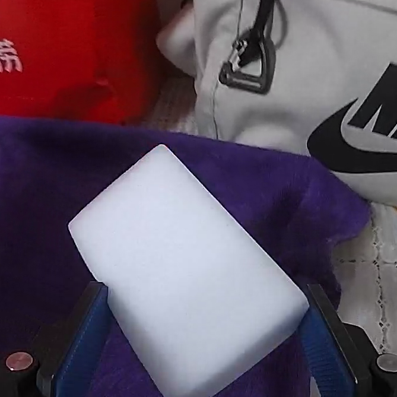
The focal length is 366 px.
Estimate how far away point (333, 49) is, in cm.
17.6
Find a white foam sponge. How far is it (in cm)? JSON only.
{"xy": [188, 285], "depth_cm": 10.3}
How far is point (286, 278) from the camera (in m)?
0.099
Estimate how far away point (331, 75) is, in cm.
18.1
